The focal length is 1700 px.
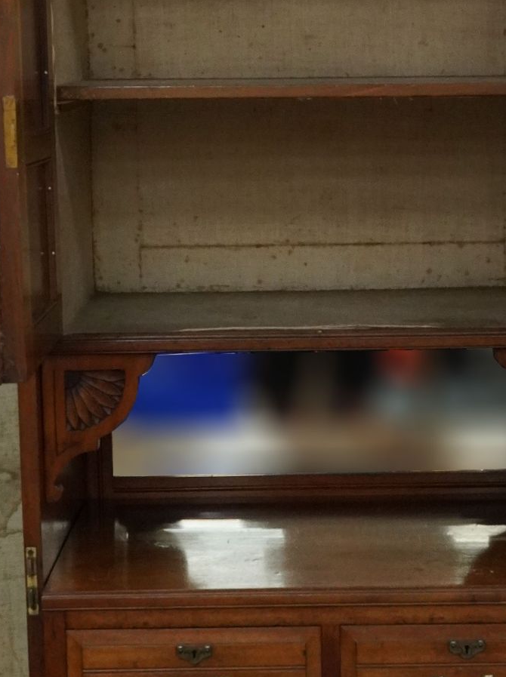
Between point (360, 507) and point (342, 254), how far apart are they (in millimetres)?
481

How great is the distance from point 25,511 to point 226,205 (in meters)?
0.78

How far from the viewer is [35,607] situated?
273 cm

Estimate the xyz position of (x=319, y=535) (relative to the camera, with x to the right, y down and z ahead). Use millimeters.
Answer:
(118, 350, 3014)

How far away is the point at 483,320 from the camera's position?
287cm

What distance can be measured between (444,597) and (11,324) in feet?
2.69

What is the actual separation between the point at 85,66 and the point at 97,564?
3.02 feet

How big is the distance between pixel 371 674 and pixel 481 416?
2.38ft

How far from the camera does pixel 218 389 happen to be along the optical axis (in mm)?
3282

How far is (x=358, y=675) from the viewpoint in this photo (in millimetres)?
2706

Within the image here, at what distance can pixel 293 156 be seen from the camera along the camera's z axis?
3.24m

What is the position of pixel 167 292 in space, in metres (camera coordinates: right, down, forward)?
(-0.16, -0.09, 3.25)

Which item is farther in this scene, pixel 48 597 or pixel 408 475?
pixel 408 475

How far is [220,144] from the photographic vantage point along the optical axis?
324cm

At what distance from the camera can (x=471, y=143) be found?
10.6 feet

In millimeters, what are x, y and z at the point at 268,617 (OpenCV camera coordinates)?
(24, 446, 2701)

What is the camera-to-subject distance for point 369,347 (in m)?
2.79

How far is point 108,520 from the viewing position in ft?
10.5

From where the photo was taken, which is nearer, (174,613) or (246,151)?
(174,613)

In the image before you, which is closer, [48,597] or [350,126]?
[48,597]

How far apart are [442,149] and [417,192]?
0.09m
